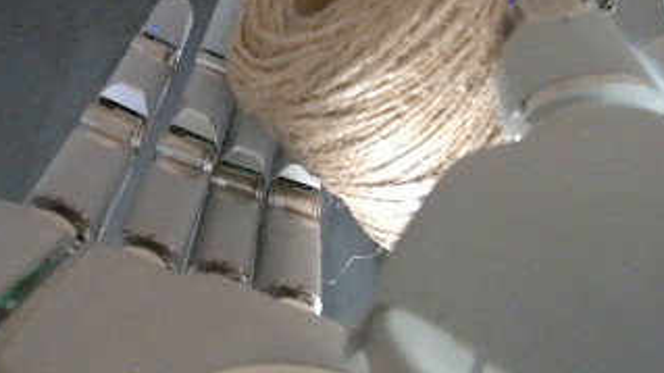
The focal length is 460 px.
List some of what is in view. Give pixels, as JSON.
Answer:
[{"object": "spool", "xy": [379, 32]}]

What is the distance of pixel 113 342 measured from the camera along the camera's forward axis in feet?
0.190

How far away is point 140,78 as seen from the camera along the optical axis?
0.115 metres

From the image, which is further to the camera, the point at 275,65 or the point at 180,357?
the point at 275,65

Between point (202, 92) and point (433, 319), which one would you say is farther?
point (202, 92)

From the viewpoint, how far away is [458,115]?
9.9 centimetres

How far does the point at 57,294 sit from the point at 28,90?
1.594ft

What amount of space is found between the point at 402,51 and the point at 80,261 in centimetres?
6.8

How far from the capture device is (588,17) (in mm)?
90

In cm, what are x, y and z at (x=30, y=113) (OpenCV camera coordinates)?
(-32.4, -7.2, 44.6)

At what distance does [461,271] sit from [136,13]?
503 mm

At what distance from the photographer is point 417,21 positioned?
0.091 metres

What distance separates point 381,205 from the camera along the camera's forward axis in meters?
0.112

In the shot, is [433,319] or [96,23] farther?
[96,23]

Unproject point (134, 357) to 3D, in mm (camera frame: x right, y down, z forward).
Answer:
(-26, 21, 58)

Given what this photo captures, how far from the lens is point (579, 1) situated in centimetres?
9.5

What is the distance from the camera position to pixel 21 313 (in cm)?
5.6

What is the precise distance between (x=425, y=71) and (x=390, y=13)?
0.041 ft
